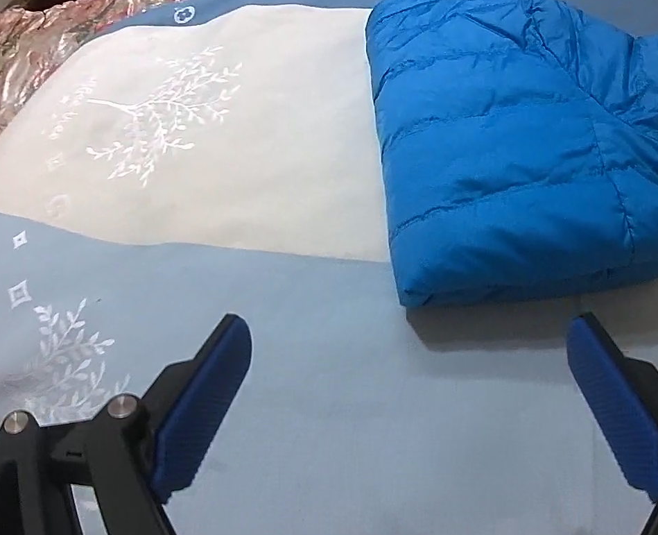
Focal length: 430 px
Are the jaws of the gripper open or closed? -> The jaws of the gripper are open.
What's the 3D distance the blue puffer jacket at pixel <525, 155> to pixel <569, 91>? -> 74 mm.
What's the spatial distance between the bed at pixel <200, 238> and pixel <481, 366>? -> 244 mm.
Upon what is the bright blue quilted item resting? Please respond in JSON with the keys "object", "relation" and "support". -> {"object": "bright blue quilted item", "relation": "on", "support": "fabric with white leaf patterns"}
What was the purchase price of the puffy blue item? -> The photo cannot show its price.
